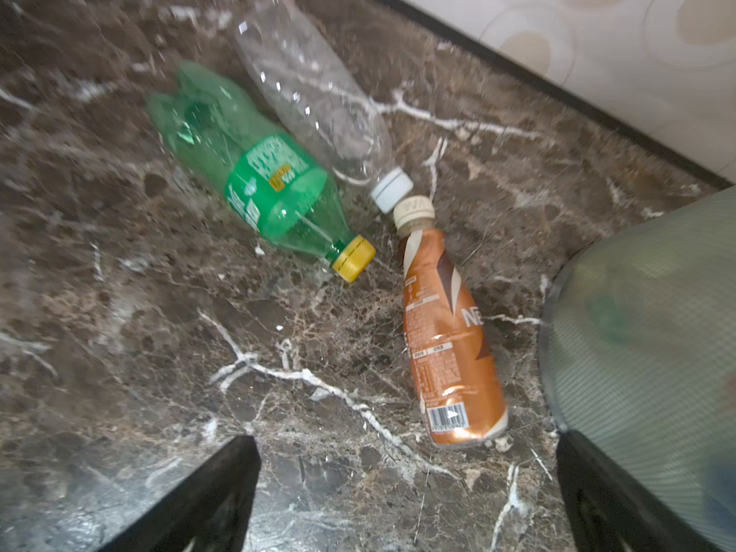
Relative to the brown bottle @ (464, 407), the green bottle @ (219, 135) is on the left in the image.
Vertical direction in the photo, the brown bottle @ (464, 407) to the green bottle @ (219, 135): up.
